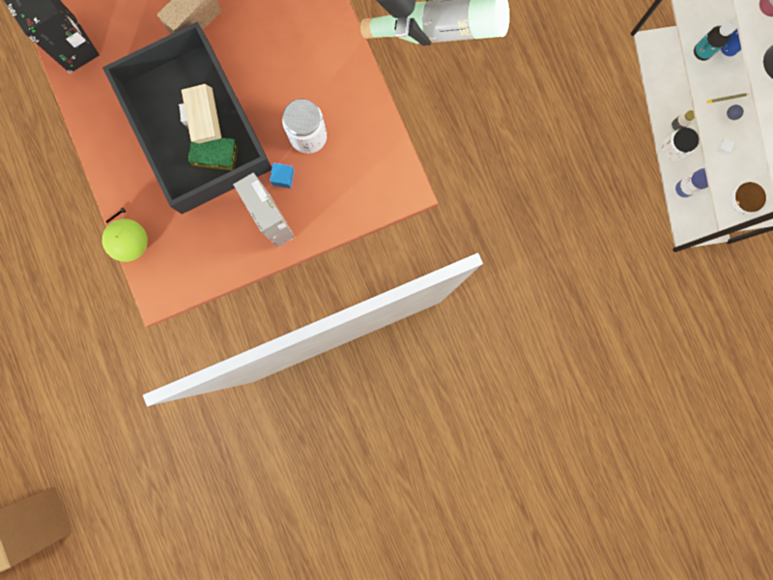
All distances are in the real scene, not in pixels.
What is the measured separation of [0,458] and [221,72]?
5.034ft

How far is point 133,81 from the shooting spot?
1.368 meters

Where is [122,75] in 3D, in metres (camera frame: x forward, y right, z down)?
(1.339, -0.517, -0.419)

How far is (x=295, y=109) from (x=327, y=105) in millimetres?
133

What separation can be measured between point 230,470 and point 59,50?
1316 millimetres

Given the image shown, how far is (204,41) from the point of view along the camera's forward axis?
130.1 cm

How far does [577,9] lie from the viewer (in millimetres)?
2260

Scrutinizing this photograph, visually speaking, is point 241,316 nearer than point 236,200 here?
No

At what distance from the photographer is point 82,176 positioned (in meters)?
2.209

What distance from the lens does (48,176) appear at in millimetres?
2209

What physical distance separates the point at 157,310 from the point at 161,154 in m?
0.310

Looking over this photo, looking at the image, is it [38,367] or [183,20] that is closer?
[183,20]

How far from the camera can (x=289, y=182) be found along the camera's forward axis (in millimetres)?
1320

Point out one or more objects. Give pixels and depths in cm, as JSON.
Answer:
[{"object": "box", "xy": [264, 210], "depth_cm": 116.4}, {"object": "jar", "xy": [304, 126], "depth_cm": 124.6}]

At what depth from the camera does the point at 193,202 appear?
51.73 inches

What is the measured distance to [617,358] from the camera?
2156 millimetres

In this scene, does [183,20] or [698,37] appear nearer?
[183,20]

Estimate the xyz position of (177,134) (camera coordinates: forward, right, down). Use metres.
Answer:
(1.358, -0.415, -0.308)
